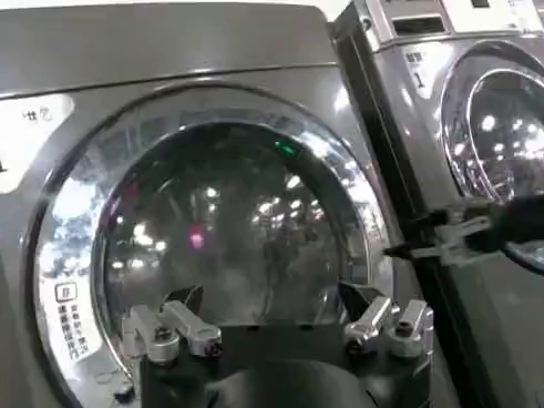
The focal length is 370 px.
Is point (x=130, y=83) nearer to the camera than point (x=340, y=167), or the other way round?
point (x=130, y=83)
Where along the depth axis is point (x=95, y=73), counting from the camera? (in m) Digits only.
0.508
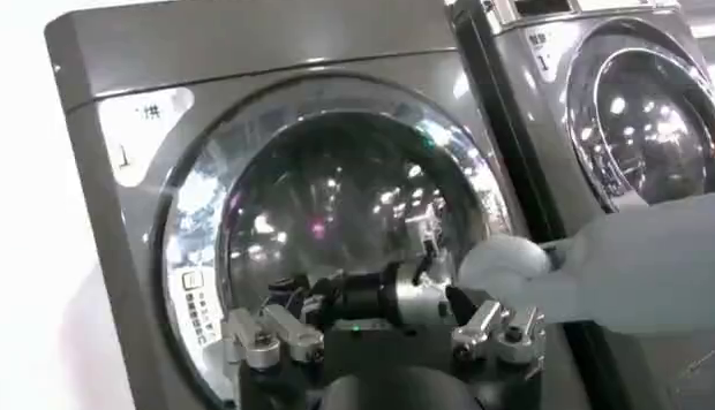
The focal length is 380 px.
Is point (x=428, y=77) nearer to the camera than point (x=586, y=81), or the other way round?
point (x=428, y=77)
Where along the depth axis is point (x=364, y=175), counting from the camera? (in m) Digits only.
0.628
